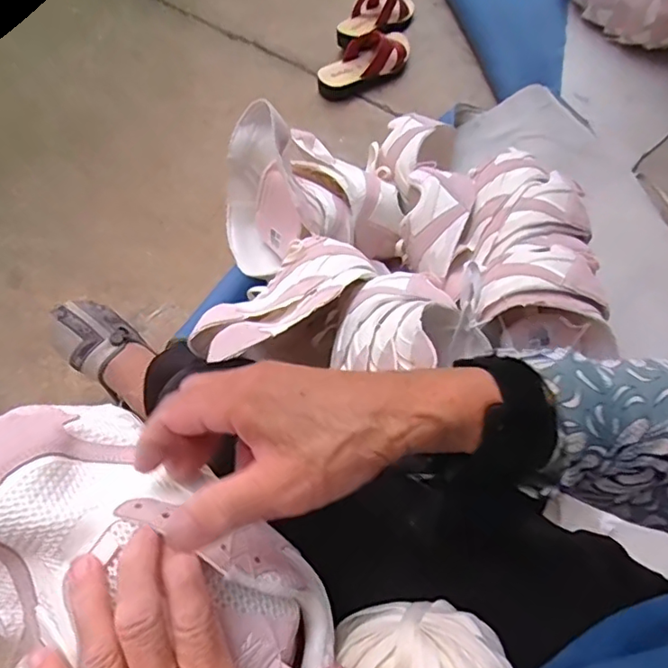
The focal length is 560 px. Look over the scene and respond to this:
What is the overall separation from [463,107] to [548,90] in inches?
10.30

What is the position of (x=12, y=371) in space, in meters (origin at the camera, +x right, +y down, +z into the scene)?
(-0.464, 0.054, 0.813)

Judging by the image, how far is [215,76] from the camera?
1.15 metres

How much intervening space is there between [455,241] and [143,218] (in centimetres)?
56.6

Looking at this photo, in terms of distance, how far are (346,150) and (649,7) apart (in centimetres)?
78.7

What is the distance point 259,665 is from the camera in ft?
0.90

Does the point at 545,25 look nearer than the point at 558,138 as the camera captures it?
No

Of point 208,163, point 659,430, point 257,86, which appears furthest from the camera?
point 257,86

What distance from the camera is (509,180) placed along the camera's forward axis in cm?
68.6

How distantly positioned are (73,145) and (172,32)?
0.37 m

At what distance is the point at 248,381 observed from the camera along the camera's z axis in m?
0.26

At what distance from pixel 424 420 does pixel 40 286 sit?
0.81m

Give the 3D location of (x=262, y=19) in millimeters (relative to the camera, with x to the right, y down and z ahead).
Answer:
(-165, -726, 1301)

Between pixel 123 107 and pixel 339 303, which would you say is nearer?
pixel 339 303

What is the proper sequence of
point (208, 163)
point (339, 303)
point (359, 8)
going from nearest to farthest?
1. point (339, 303)
2. point (208, 163)
3. point (359, 8)

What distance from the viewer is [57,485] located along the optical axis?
0.934 feet

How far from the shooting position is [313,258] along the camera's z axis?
1.940 feet

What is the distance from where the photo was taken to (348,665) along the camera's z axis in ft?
1.01

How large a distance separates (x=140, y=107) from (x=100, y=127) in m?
0.09

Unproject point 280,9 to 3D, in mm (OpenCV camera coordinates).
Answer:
(-124, -750, 1304)

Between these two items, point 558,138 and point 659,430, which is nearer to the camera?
point 659,430

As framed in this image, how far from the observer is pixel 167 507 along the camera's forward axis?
0.952 ft

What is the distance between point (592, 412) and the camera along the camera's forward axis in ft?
0.81
